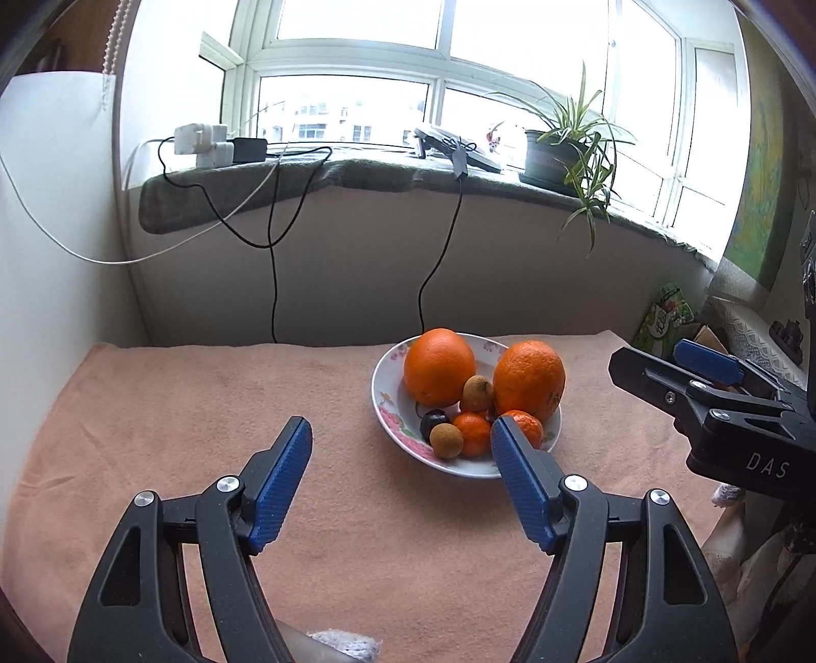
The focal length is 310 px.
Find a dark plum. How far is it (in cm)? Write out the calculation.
Position in the image: (434, 420)
Endpoints: (421, 435), (444, 411)
Span in pixels = sqrt((444 - 421)^2 + (435 - 411)^2) = 33 px
Actual span: about 2.7 cm
Distance = focal length * actual span / span in pixels = 310 * 2.7 / 33 = 25.4 cm
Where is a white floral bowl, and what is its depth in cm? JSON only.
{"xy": [383, 402], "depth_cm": 26.0}
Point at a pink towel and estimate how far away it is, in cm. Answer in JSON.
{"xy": [203, 398], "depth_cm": 26.1}
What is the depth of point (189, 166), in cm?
35.1
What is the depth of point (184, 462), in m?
0.203
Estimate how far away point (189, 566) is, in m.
0.135
